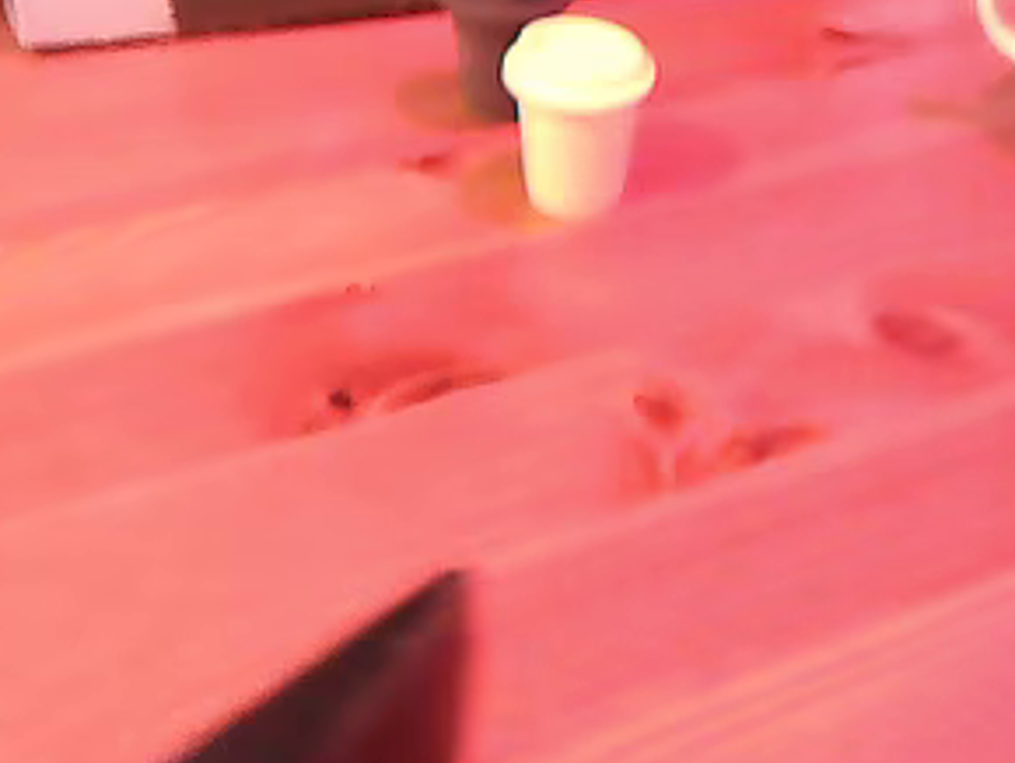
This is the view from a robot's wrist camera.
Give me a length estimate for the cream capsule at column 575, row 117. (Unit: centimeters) 5.1 centimeters
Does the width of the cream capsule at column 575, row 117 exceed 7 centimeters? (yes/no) no
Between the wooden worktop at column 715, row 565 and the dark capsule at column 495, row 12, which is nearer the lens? the wooden worktop
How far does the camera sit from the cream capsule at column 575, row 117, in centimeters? 37.6 centimeters
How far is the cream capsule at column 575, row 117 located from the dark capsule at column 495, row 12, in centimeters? 5.0 centimeters
